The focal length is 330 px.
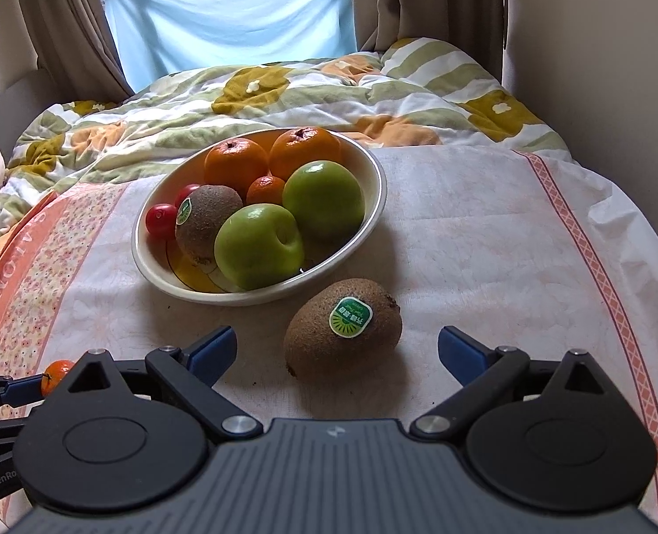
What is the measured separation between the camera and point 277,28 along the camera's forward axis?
1.15 meters

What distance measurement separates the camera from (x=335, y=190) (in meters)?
0.20

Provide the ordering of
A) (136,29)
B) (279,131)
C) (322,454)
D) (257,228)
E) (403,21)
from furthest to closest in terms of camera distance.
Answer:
1. (136,29)
2. (403,21)
3. (279,131)
4. (257,228)
5. (322,454)

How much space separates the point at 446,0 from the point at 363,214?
118.8cm

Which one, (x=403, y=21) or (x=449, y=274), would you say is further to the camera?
(x=403, y=21)

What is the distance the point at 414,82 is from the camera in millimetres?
872

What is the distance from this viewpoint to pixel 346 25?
1139 mm

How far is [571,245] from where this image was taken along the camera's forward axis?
212mm

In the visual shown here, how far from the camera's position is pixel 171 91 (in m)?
1.00

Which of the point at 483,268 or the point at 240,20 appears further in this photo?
the point at 240,20

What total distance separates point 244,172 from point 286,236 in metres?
0.10

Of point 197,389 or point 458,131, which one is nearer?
point 197,389

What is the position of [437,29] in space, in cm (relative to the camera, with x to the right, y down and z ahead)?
(39.1, -85.8, 91.8)

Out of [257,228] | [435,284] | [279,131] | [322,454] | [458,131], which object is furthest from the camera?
[458,131]

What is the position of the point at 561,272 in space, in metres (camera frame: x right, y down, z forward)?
(0.170, 0.006, 0.198)

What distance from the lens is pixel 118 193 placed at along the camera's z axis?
12.91 inches

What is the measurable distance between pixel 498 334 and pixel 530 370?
0.11 metres

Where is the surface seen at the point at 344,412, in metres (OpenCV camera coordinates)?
(0.008, 0.077, 0.162)

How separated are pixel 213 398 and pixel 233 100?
96.9 centimetres

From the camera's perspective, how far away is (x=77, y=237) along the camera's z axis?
0.29 meters

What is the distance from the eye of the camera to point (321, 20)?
1.12 meters

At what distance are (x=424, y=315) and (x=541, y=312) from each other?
0.268 feet

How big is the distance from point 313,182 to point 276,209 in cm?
3.1
